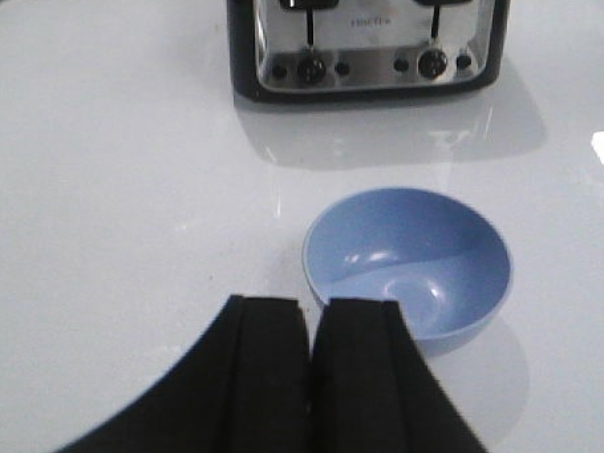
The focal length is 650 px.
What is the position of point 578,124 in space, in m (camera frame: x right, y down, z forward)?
(0.259, -0.096, 0.606)

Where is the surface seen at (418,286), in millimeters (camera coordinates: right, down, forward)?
(84, 43, 467)

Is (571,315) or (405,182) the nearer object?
(571,315)

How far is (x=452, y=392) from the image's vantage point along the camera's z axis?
1.356ft

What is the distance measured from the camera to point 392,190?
470mm

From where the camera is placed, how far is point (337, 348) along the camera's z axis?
9.9cm

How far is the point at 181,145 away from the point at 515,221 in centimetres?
30.4

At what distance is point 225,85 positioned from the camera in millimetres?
676

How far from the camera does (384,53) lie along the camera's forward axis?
1.972ft

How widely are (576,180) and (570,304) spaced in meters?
0.140

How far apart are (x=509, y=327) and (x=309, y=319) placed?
5.36 inches

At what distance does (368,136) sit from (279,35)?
4.84 inches

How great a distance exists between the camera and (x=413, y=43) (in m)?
0.597

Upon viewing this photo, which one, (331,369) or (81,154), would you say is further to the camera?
(81,154)

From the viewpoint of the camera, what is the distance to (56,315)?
0.467 metres

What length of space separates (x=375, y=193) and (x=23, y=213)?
293mm

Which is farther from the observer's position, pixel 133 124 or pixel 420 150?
pixel 133 124

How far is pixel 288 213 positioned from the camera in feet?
1.751

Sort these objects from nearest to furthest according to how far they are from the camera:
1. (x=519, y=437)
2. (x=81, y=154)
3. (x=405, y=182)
(x=519, y=437)
(x=405, y=182)
(x=81, y=154)

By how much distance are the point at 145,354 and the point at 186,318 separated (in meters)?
0.037

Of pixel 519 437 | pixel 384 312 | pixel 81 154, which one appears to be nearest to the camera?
pixel 384 312

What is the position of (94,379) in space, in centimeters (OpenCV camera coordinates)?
(-13.3, 9.8, 42.9)

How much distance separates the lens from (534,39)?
2.373ft
